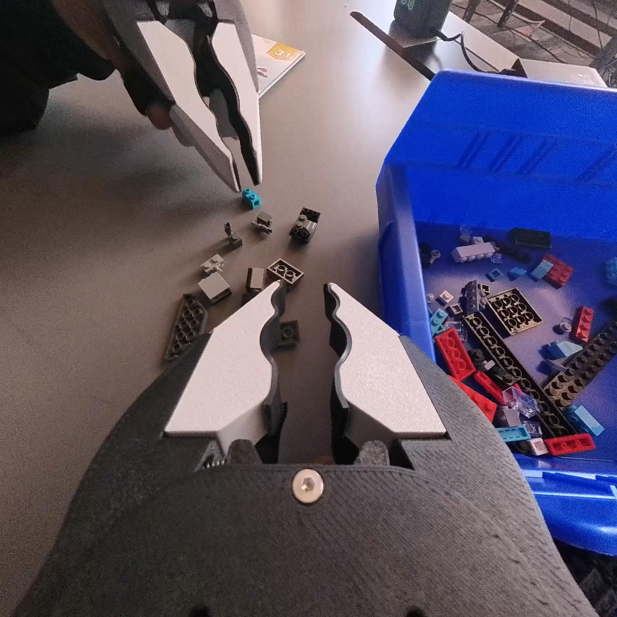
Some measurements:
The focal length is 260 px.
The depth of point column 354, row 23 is 15.5 inches.
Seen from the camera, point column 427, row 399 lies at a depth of 2.9 inches.
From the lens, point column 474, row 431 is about 2.6 inches away.
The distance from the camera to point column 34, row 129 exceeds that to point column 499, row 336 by 2.8 inches.
